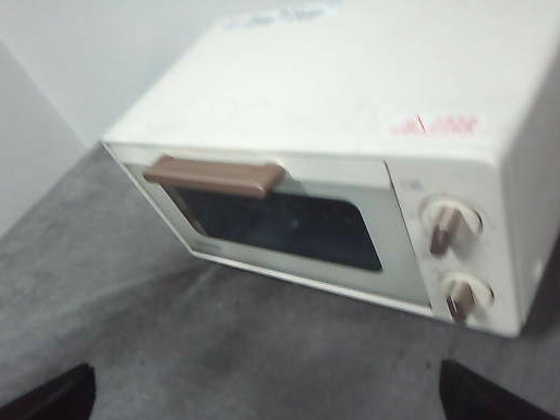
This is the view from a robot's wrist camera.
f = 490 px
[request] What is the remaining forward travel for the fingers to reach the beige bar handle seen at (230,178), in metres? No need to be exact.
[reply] 0.26 metres
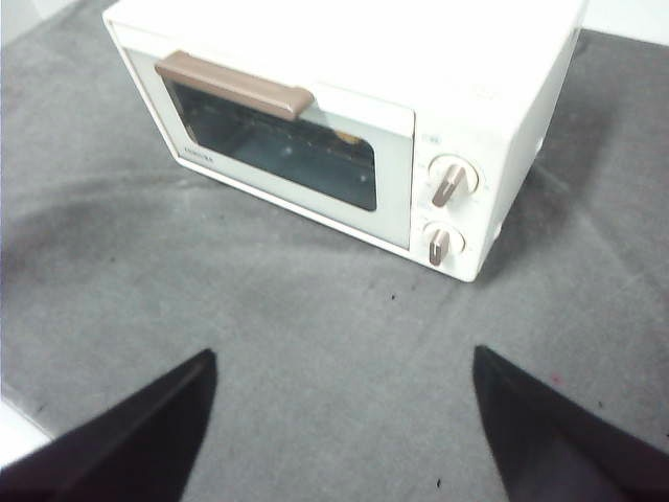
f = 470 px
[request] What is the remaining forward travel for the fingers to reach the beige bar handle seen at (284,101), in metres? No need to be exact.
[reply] 0.26 metres
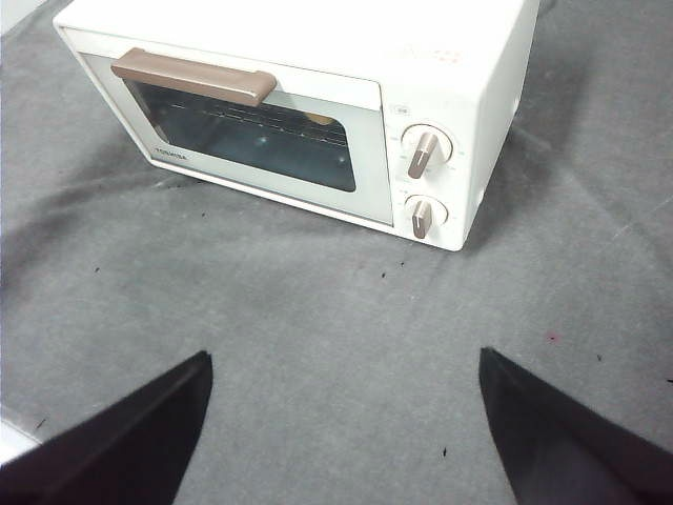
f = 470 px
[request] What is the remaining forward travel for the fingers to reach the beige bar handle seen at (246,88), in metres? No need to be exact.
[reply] 0.25 metres
